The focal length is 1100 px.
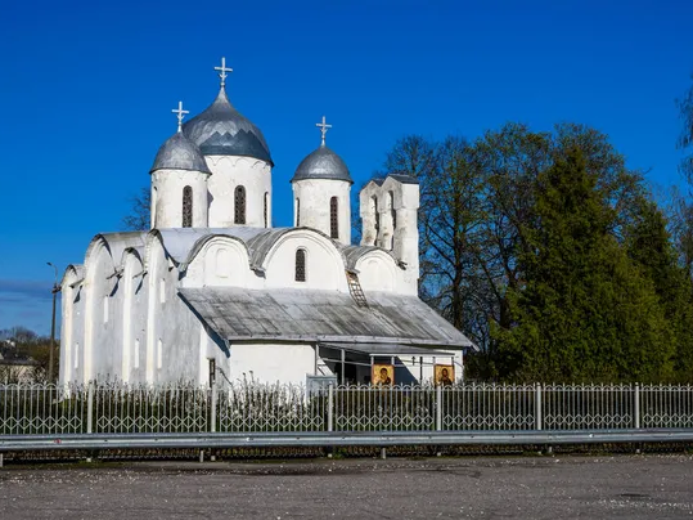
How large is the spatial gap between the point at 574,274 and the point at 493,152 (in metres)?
15.7

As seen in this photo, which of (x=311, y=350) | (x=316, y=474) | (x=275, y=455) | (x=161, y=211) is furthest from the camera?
(x=161, y=211)

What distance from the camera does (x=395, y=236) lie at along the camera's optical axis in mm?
35045

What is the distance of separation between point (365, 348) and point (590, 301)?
618cm

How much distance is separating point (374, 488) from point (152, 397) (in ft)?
21.1

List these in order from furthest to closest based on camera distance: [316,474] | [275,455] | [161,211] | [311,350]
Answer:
[161,211]
[311,350]
[275,455]
[316,474]

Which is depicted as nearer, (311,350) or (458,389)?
(458,389)

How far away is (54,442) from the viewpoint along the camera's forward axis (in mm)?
17893

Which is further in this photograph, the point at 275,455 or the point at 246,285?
the point at 246,285

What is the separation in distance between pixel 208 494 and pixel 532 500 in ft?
12.9

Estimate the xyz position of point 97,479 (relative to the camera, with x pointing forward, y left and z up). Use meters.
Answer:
(15.79, 3.55, -3.12)

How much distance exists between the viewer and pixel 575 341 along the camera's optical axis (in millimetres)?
26413

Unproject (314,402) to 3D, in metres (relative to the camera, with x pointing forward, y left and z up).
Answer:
(20.45, 0.59, -2.63)

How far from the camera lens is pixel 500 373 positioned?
30664 mm

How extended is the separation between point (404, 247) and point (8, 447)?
61.5ft

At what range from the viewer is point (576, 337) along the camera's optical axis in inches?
1039

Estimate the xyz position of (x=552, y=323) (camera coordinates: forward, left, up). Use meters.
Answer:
(26.69, -4.98, -1.54)

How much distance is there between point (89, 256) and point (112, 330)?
306 centimetres

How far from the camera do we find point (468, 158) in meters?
42.4

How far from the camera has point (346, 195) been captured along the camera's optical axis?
3710 cm

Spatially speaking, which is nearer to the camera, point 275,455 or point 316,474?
point 316,474

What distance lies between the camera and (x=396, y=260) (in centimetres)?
3436

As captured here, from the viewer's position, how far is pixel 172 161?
34764 mm
